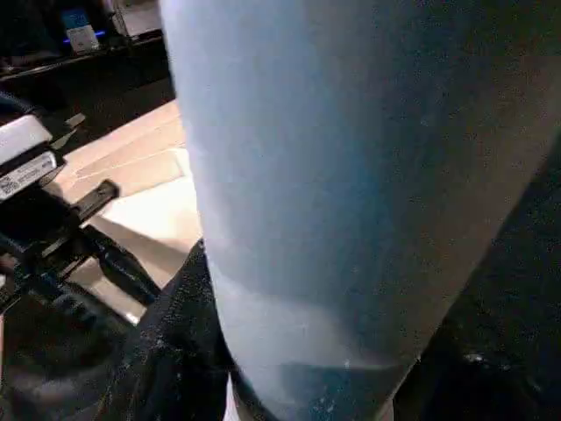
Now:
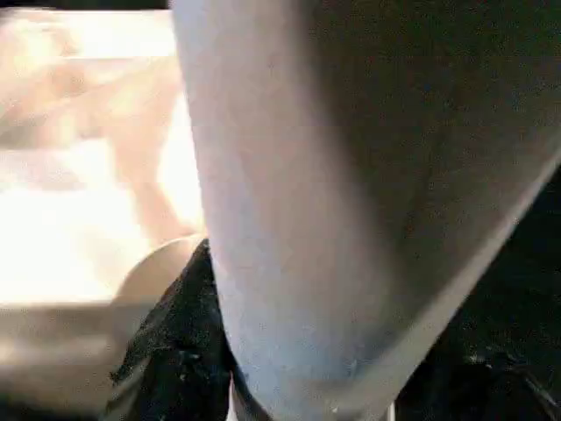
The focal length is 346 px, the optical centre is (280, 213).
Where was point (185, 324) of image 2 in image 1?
on the gripper
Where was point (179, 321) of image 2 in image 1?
on the gripper
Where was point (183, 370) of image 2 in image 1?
on the gripper
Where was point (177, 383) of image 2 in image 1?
on the gripper
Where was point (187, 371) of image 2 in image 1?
on the gripper
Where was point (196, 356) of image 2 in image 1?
on the gripper
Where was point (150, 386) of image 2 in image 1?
on the gripper
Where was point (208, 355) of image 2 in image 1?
on the gripper
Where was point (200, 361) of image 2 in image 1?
on the gripper
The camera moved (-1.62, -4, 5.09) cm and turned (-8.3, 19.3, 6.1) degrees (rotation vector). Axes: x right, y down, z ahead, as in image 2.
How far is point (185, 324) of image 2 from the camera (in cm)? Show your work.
In image 1: it moves with the camera, so can't triangulate
Depth ≈ 7.0 cm
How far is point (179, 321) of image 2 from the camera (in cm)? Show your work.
In image 1: it moves with the camera, so can't triangulate
Depth ≈ 7.0 cm
